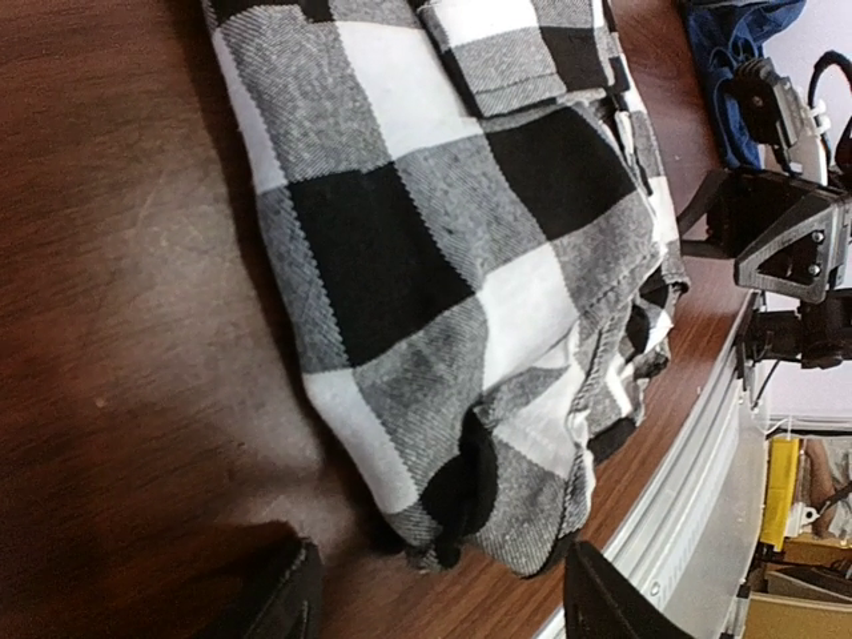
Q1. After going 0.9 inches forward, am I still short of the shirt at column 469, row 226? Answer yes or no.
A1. Yes

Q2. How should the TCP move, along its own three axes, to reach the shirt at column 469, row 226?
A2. Right 0.3 inches; up 2.5 inches; forward 2.1 inches

